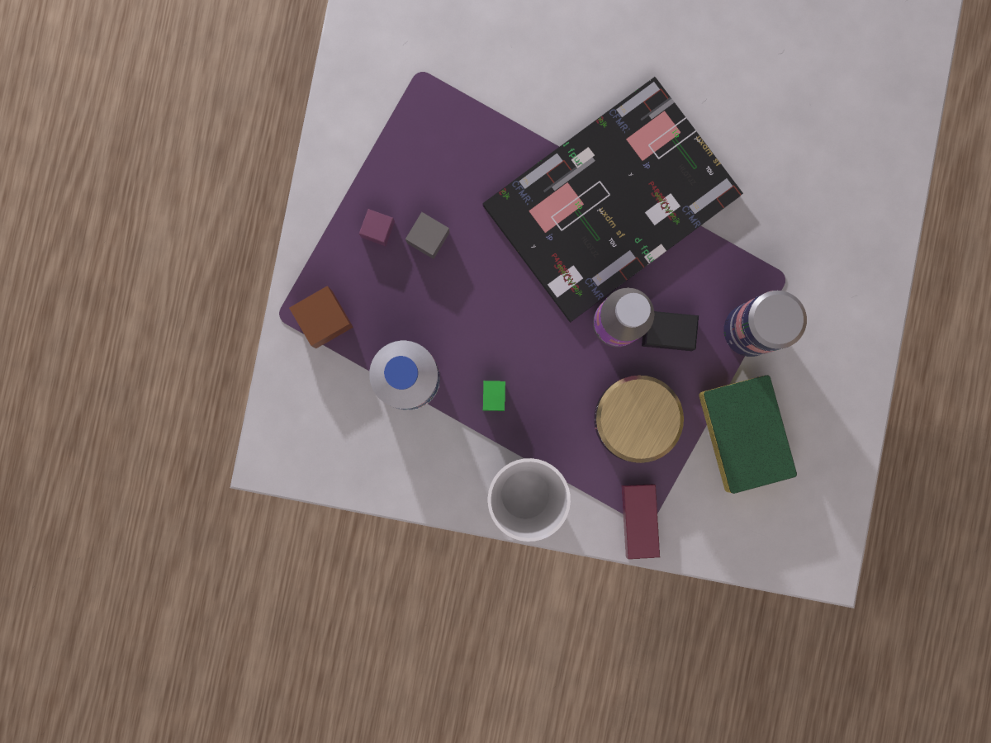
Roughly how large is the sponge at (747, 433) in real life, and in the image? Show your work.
Real size ≈ 10.3 cm
Edge pixels: (733, 383), (762, 485)
Size in pixels = √((762 - 733)² + (485 - 383)²) = 106 px
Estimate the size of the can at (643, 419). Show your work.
Real size ≈ 8.6 cm
Edge pixels: (594, 419), (683, 419)
Size in pixels = 683 - 594 = 89 px
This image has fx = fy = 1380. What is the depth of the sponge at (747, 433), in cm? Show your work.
Depth = focal length × real size / size in pixels = 1380 × 10.3 / 106 = 134.1 cm
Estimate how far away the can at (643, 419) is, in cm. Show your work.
Depth = focal length × real size / size in pixels = 1380 × 8.6 / 89 = 133.3 cm
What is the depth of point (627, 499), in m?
1.34
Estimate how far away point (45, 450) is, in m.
2.02
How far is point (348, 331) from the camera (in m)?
1.37
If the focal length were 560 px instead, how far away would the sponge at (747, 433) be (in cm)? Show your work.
Depth = focal length × real size / size in pixels = 560 × 10.3 / 106 = 54.4 cm
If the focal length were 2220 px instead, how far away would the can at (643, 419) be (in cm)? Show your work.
Depth = focal length × real size / size in pixels = 2220 × 8.6 / 89 = 214.5 cm
